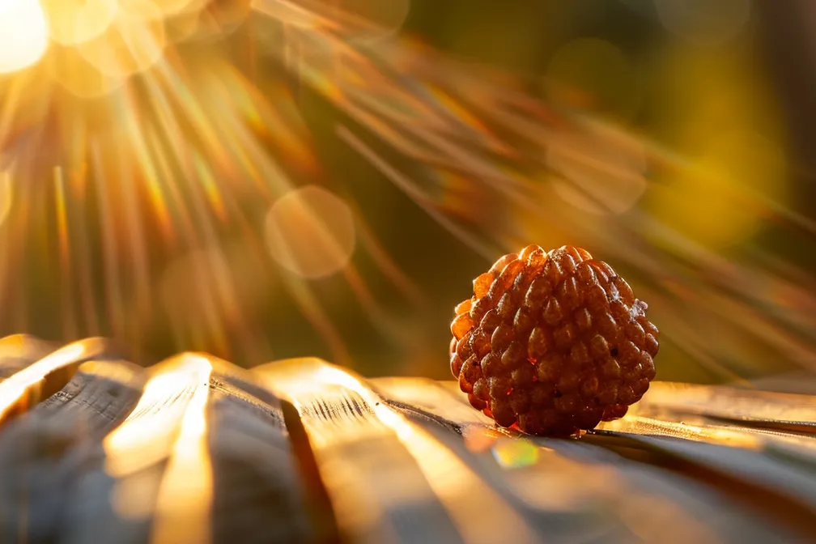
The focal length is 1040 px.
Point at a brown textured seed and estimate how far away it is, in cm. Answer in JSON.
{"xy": [552, 342], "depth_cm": 10.6}
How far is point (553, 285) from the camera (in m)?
0.106
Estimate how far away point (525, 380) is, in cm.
10.5
